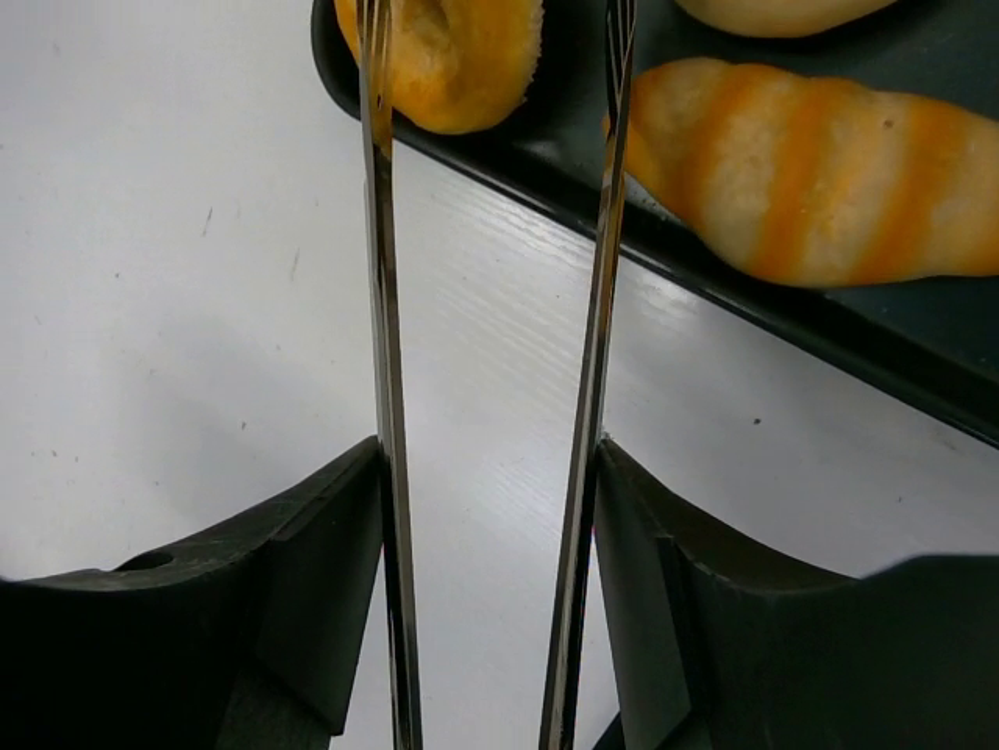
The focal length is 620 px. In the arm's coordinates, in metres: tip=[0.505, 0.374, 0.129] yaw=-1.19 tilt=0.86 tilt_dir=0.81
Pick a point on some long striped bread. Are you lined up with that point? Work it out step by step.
Long striped bread: at (814, 172)
Where the gripper would land, going straight down: (614, 392)
Offset right in the image ≈ 0.067 m
Offset up in the image ≈ 0.071 m
Image right, in the arm's axes = (cos(yaw), sin(yaw)) = (cos(-1.19), sin(-1.19)) = (0.372, -0.928)
Image up, in the arm's axes = (-sin(yaw), cos(yaw)) = (0.928, 0.372)
Move = offset right · image right + offset up · image up = 0.067 · (0.372, -0.928) + 0.071 · (0.928, 0.372) = (0.091, -0.036) m
Goal = tip + move = (0.505, 0.374) + (0.091, -0.036) = (0.596, 0.338) m
Length of the move = √(0.091² + (-0.036)²) = 0.098 m
Lined up (within 0.02 m)? 0.098 ≥ 0.02, so no
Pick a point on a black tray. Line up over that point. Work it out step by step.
Black tray: at (937, 352)
Where the gripper would land, going straight down: (614, 392)
Offset right in the image ≈ 0.105 m
Offset up in the image ≈ 0.020 m
Image right, in the arm's axes = (cos(yaw), sin(yaw)) = (cos(-1.19), sin(-1.19)) = (0.372, -0.928)
Image up, in the arm's axes = (-sin(yaw), cos(yaw)) = (0.928, 0.372)
Move = offset right · image right + offset up · image up = 0.105 · (0.372, -0.928) + 0.020 · (0.928, 0.372) = (0.058, -0.090) m
Goal = tip + move = (0.505, 0.374) + (0.058, -0.090) = (0.563, 0.284) m
Length of the move = √(0.058² + (-0.090)²) = 0.107 m
Lined up already (within 0.02 m)? 0.107 ≥ 0.02, so no
